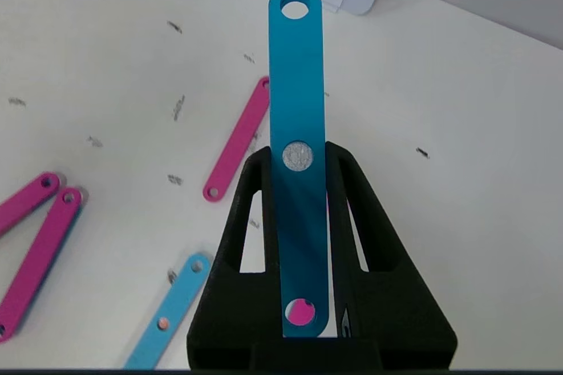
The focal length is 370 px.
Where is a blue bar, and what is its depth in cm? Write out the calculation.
Position in the image: (297, 153)
Edge pixels: (271, 159), (324, 158)
Size in the image = √((324 - 271)² + (159 - 158)²) = 53 px
Physical size ≈ 1.8 cm
Distance from the camera = focal length · physical size / size in the image = 370 · 1.8 / 53 = 12.6 cm
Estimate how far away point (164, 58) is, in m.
0.360
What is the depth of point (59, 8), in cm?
37.4
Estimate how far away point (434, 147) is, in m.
0.337
